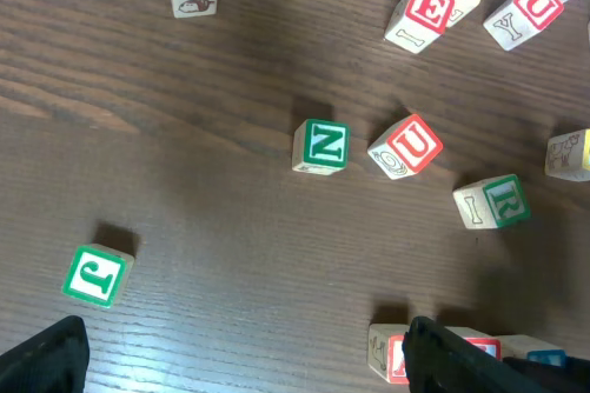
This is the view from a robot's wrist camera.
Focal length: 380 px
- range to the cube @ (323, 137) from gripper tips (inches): 6.9
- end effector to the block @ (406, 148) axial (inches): 6.7
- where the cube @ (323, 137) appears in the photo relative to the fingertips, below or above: above
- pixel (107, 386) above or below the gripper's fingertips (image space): below
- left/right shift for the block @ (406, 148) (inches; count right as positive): +4.2
